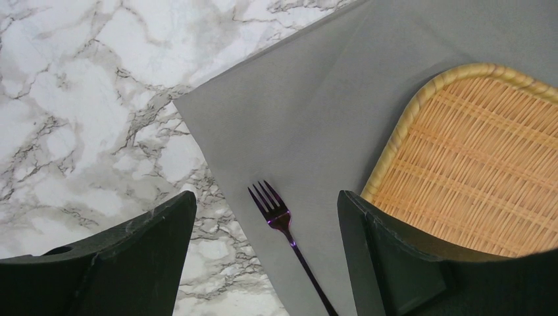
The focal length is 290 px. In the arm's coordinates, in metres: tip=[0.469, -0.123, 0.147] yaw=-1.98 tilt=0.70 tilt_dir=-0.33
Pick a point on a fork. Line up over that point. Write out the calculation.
Fork: pixel (276, 213)
Spot straight below the gripper: (280, 158)
Error right in the picture ≈ -0.004 m
Error up in the picture ≈ -0.054 m
Picture right, in the arm's axes = (cos(yaw), sin(yaw)) = (cos(-1.98), sin(-1.98)) = (-0.398, -0.917)
Picture up, in the arm's axes = (-sin(yaw), cos(yaw)) = (0.917, -0.398)
Move = error right · picture right + error up · picture up = -0.004 · (-0.398, -0.917) + (-0.054) · (0.917, -0.398) = (-0.048, 0.025) m
New position = tip + move = (0.469, -0.123) + (-0.048, 0.025) = (0.421, -0.098) m
Distance to move = √((-0.048)² + 0.025²) = 0.054 m
Lined up before moving (within 0.02 m)? 0.054 ≥ 0.02, so no
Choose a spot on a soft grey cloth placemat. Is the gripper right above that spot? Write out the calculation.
Soft grey cloth placemat: pixel (291, 118)
Spot straight below the gripper: (280, 158)
Error right in the picture ≈ 0.010 m
Error up in the picture ≈ 0.036 m
Picture right, in the arm's axes = (cos(yaw), sin(yaw)) = (cos(-1.98), sin(-1.98)) = (-0.398, -0.917)
Picture up, in the arm's axes = (-sin(yaw), cos(yaw)) = (0.917, -0.398)
Move = error right · picture right + error up · picture up = 0.010 · (-0.398, -0.917) + 0.036 · (0.917, -0.398) = (0.029, -0.023) m
New position = tip + move = (0.469, -0.123) + (0.029, -0.023) = (0.498, -0.146) m
Distance to move = √(0.029² + (-0.023)²) = 0.037 m
Lined up (within 0.02 m)? 0.037 ≥ 0.02, so no
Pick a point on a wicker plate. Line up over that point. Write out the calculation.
Wicker plate: pixel (464, 179)
Spot straight below the gripper: (280, 158)
Error right in the picture ≈ 0.166 m
Error up in the picture ≈ -0.016 m
Picture right, in the arm's axes = (cos(yaw), sin(yaw)) = (cos(-1.98), sin(-1.98)) = (-0.398, -0.917)
Picture up, in the arm's axes = (-sin(yaw), cos(yaw)) = (0.917, -0.398)
Move = error right · picture right + error up · picture up = 0.166 · (-0.398, -0.917) + (-0.016) · (0.917, -0.398) = (-0.081, -0.146) m
New position = tip + move = (0.469, -0.123) + (-0.081, -0.146) = (0.388, -0.269) m
Distance to move = √((-0.081)² + (-0.146)²) = 0.167 m
Lined up before moving (within 0.02 m)? 0.167 ≥ 0.02, so no
